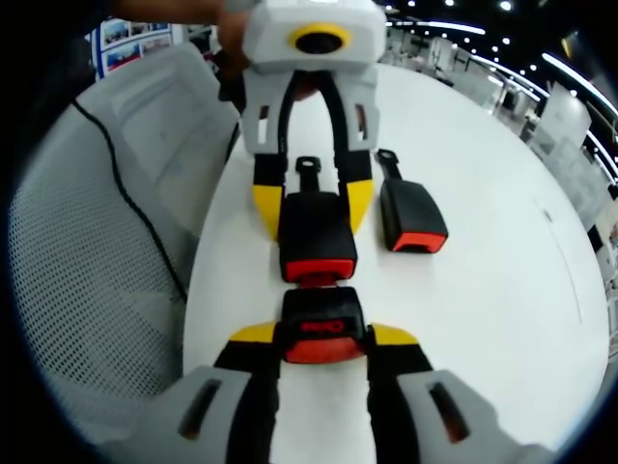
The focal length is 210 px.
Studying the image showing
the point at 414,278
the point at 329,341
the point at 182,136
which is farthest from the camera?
the point at 182,136

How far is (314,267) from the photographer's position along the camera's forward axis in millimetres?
129

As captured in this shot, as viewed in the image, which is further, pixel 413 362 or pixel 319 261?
pixel 319 261

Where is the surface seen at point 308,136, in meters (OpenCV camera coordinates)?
(-0.012, -0.145, 0.272)

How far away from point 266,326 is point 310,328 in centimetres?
2.6

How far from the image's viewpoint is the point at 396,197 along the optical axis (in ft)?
0.534

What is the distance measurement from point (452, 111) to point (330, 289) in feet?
2.424

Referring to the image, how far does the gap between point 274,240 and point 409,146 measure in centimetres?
26.0

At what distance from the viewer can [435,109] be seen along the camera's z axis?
1.465 feet

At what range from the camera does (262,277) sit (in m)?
0.151

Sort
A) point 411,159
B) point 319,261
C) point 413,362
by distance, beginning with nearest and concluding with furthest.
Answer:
1. point 413,362
2. point 319,261
3. point 411,159

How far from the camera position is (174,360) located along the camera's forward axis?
0.119 m

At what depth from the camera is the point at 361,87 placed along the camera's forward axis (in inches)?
4.53

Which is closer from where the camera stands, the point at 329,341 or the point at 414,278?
the point at 329,341

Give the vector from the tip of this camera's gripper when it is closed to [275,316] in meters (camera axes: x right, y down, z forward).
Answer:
(-0.033, -0.005, 0.009)

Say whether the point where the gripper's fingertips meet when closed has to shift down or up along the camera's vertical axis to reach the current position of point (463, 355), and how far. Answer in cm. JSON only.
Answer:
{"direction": "down", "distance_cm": 3.6}

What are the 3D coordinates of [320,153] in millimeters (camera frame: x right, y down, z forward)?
(5, -107, 247)

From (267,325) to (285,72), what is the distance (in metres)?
0.157

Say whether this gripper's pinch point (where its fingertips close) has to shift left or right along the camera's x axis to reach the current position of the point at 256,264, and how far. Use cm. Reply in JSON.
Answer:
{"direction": "left", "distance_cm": 5.2}

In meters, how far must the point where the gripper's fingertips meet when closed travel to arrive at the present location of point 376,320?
0.040

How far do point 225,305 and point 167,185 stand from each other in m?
0.134

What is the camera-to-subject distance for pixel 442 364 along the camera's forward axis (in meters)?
0.112

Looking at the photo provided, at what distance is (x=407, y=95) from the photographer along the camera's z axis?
497mm

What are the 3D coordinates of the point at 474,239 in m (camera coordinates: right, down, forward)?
(0.178, 0.003, 0.180)

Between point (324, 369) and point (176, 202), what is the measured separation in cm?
20.2

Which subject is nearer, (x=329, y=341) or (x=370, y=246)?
(x=329, y=341)

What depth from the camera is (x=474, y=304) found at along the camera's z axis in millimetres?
138
